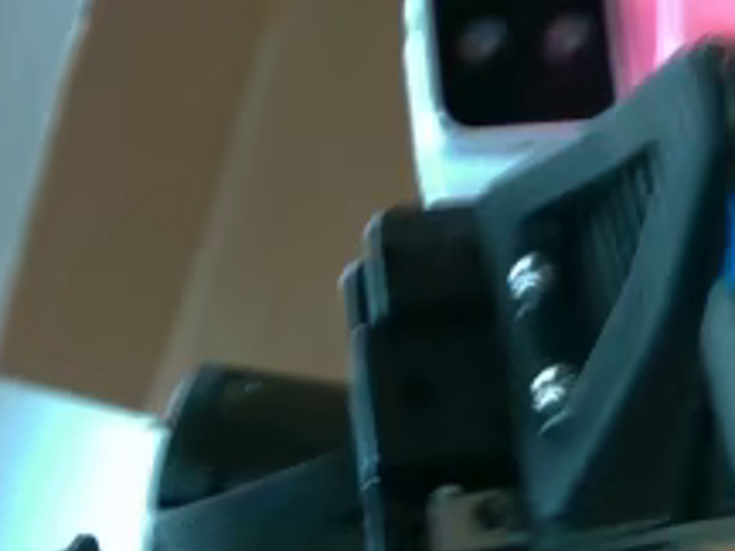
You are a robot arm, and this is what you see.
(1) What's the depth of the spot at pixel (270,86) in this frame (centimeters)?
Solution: Maybe 89.2 cm.
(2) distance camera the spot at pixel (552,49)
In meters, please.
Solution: 0.223 m from the camera.
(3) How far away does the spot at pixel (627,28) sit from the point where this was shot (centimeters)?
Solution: It's roughly 21.6 cm from the lens.
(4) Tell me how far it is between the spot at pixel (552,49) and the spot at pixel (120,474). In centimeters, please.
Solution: Just about 234.5 cm.
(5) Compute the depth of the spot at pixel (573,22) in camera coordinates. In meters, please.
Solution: Depth: 0.224 m.
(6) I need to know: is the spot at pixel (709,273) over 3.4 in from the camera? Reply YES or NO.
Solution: YES
